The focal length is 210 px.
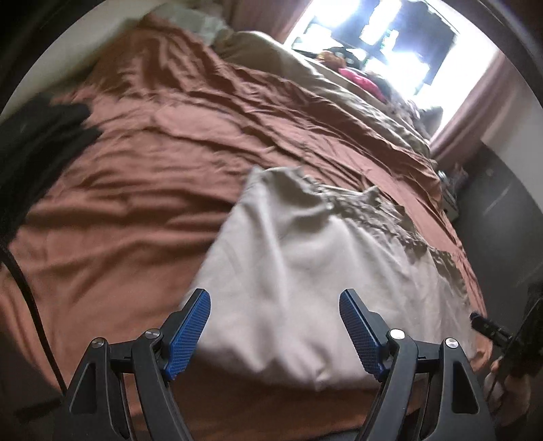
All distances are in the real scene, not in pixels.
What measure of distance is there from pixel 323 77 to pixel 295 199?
3.455 feet

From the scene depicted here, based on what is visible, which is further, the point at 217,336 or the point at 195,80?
the point at 195,80

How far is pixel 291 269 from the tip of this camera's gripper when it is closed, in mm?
112

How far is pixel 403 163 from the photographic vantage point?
778 millimetres

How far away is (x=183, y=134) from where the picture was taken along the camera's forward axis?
33.3 cm

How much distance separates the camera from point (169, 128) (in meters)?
0.33

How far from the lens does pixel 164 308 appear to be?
163 mm

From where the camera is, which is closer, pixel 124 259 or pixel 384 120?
pixel 124 259

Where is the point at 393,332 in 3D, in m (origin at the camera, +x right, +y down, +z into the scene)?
(0.050, 0.041, 0.069)

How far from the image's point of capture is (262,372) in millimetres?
141

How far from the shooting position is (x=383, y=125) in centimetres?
89.9

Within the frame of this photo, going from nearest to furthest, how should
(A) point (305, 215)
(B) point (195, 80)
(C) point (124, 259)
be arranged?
(C) point (124, 259)
(A) point (305, 215)
(B) point (195, 80)

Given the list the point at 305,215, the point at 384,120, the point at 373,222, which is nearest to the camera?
the point at 305,215

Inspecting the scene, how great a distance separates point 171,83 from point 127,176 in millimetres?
441

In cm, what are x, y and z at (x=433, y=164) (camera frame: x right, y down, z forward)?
(105.0, -46.8, 101.2)

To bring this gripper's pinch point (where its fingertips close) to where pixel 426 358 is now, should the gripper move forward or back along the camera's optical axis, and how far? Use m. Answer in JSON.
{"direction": "back", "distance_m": 0.075}

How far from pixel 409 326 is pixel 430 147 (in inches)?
75.25

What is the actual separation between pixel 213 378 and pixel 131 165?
0.29 meters

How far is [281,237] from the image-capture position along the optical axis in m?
0.26

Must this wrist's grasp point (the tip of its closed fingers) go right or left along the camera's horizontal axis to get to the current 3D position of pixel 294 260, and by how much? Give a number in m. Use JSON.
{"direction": "right", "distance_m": 0.025}

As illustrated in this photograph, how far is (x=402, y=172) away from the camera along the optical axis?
2.502 feet

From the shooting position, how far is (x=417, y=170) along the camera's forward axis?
0.78 metres

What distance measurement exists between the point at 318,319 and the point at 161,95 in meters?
0.61

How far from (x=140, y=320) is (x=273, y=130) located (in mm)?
498

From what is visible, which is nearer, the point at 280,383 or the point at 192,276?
the point at 280,383

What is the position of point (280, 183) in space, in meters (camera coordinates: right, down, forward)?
(0.010, -0.074, 0.295)

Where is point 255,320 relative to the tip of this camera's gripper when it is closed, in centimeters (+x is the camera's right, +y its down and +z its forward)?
(-1.6, 3.8, 3.7)
